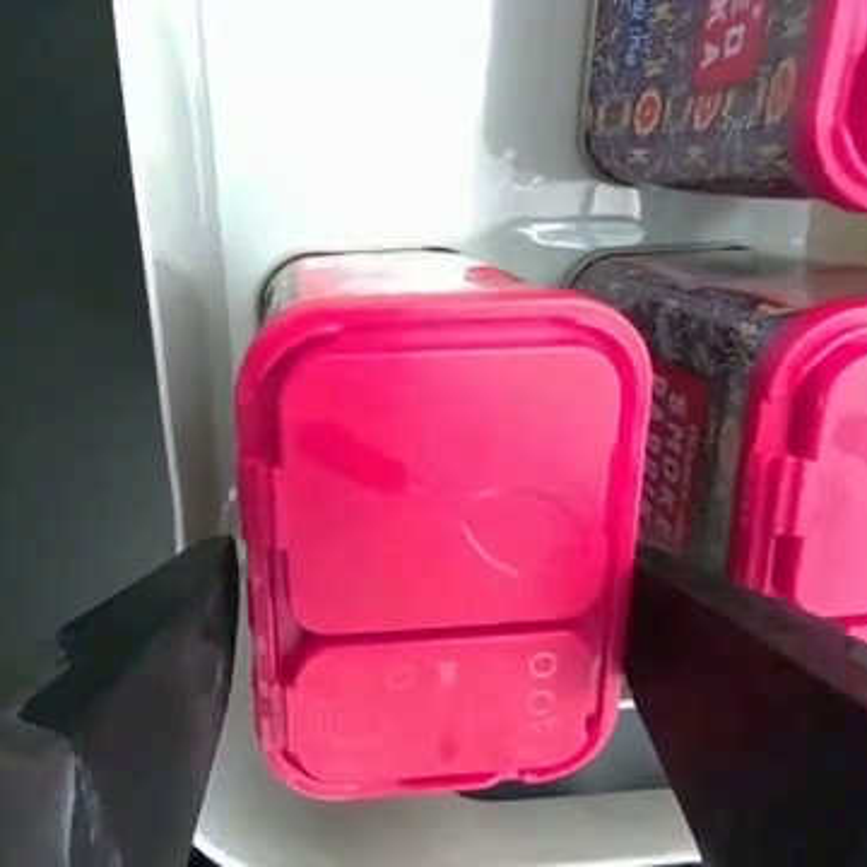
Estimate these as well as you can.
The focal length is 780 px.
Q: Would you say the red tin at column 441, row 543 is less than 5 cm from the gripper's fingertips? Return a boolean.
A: True
